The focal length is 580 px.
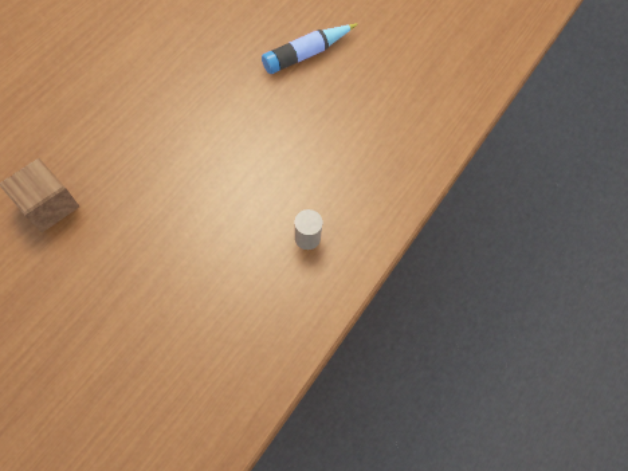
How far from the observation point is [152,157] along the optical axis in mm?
431

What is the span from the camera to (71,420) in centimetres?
35.6

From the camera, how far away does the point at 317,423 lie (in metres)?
0.946

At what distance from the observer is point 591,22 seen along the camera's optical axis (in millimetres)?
1324

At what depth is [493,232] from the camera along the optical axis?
1098 millimetres

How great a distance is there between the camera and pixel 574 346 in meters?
1.012

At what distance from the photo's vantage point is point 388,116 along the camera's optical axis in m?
0.454

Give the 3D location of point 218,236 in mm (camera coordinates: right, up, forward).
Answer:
(-66, -1, 408)

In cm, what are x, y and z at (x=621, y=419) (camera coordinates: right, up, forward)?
(53.7, -32.0, 96.3)

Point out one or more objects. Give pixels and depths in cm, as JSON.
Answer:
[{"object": "block", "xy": [39, 195], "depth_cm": 38.2}, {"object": "cylinder", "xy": [307, 230], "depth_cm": 38.3}, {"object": "marker", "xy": [302, 48], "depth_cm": 45.8}]

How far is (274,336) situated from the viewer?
38.1 centimetres
